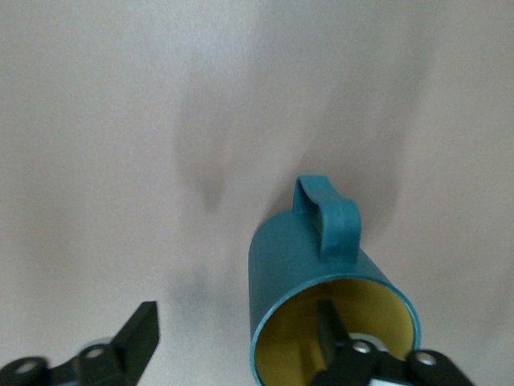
How much should the end effector move right or left, up or down, and forward or back to get to the handle, in centimeters?
Right by 4.5 centimeters, up by 5.3 centimeters, back by 1.7 centimeters
